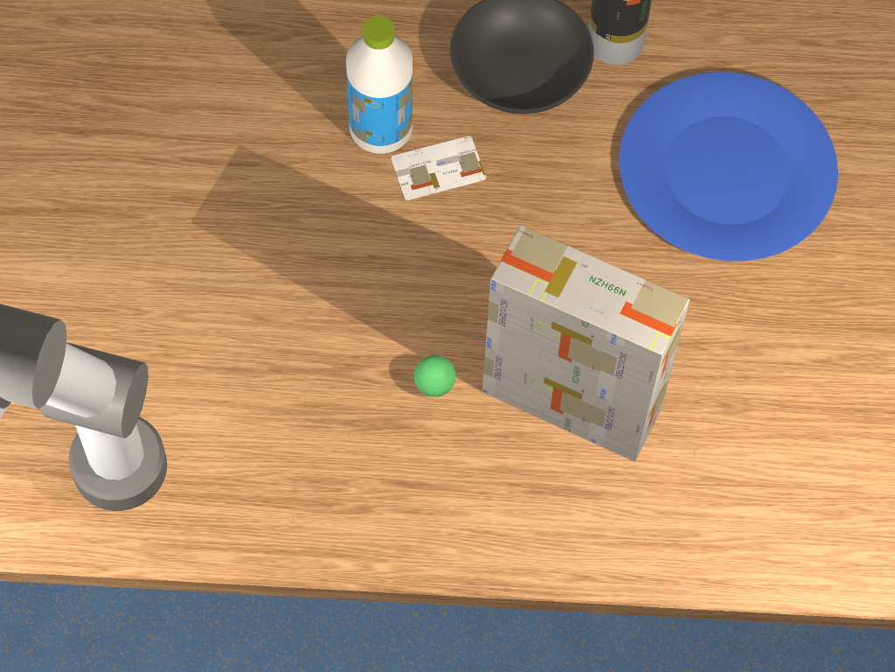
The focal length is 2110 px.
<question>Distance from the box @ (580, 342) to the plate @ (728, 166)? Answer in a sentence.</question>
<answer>A straight line from the plate @ (728, 166) to the box @ (580, 342) would be 0.39 m long.</answer>
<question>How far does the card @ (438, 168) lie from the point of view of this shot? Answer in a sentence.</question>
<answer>In this image, the depth of the card @ (438, 168) is roughly 2.13 m.</answer>
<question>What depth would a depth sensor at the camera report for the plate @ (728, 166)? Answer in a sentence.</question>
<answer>The camera is separated from the plate @ (728, 166) by 2.13 m.</answer>
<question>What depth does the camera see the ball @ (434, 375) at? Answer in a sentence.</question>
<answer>Along the camera's viewing axis, the ball @ (434, 375) is 1.99 m out.</answer>
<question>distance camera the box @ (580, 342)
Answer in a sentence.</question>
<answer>The range from the camera to the box @ (580, 342) is 1.83 m.</answer>
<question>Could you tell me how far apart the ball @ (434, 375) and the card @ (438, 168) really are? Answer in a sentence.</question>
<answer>The segment joining the ball @ (434, 375) and the card @ (438, 168) has a length of 0.25 m.</answer>
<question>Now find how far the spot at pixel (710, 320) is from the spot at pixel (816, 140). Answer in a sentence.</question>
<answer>The segment joining the spot at pixel (816, 140) and the spot at pixel (710, 320) has a length of 0.23 m.</answer>
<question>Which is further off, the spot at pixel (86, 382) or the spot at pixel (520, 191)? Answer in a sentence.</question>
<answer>Between the spot at pixel (86, 382) and the spot at pixel (520, 191), the greater distance from the camera belongs to the spot at pixel (520, 191).</answer>
